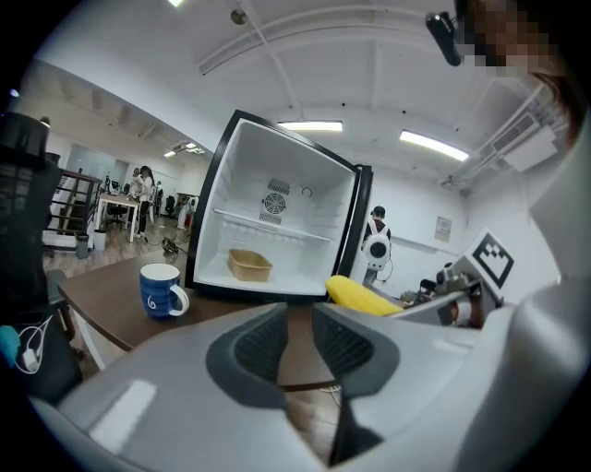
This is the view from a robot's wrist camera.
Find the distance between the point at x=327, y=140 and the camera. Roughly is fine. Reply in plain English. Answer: The point at x=327, y=140 sits 3.0 m from the camera.
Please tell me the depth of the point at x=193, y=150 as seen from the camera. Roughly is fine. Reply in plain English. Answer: The range from the camera to the point at x=193, y=150 is 3.7 m.
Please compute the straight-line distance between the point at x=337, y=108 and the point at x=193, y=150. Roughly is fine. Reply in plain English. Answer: Between the point at x=337, y=108 and the point at x=193, y=150, the distance is 4.7 m.
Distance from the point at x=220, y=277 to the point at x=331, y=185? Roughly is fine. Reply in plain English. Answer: The actual distance between the point at x=331, y=185 and the point at x=220, y=277 is close to 0.5 m.
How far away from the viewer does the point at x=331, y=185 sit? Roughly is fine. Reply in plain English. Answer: Seen from the camera, the point at x=331, y=185 lies at a depth of 0.5 m.
